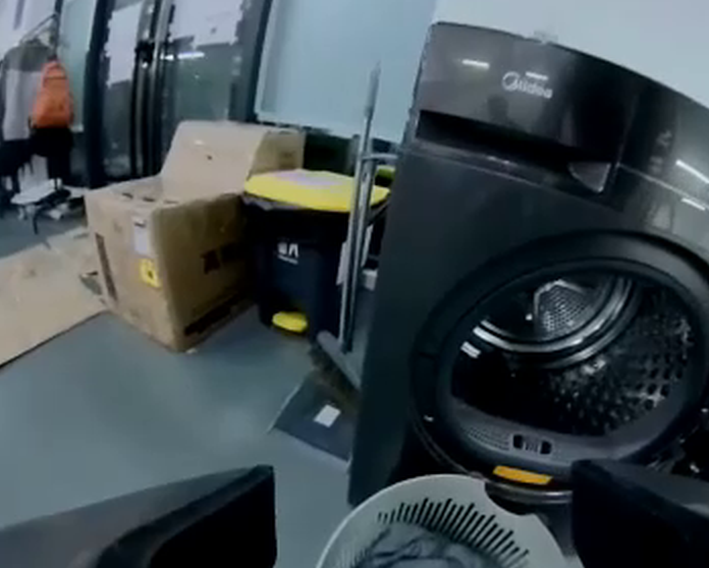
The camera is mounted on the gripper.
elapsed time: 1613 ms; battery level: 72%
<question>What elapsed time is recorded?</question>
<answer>1613 ms</answer>
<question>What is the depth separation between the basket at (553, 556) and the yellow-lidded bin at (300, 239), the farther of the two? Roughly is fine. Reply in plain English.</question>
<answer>Around 694 millimeters, I think.</answer>
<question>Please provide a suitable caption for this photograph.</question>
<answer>A gripper is positioned near a laundry basket in front of an open, dark front-loading machine.</answer>
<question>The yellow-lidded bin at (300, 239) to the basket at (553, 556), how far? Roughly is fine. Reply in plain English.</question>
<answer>The distance is about 972 millimeters.</answer>
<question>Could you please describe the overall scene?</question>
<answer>The scene shows an indoor space with a grey floor, where a dark front-loading laundry machine stands open behind a light-coloured basket holding fabric. To the left are a broom and dustpan, a pedal bin and a large cardboard box. Clothing and an orange bag hang in the background near glass panels, and two dark gripper jaws are visible at the bottom edge.</answer>
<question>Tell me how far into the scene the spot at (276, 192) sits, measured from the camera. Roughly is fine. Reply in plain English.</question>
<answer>It's roughly 928 millimeters from the lens.</answer>
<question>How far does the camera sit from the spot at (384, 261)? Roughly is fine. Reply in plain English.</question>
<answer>Approximately 352 millimeters.</answer>
